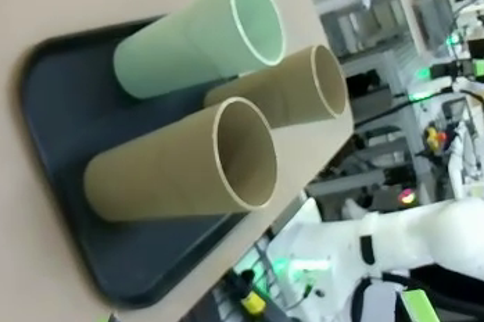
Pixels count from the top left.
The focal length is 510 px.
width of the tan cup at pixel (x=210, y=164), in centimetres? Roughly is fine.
7 centimetres
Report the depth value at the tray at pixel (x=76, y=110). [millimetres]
451 millimetres
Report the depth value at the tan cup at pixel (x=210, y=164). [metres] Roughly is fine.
0.34 metres
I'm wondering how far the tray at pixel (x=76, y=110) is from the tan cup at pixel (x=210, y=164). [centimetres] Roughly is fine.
17 centimetres
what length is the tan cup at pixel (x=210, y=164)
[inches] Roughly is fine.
7 inches
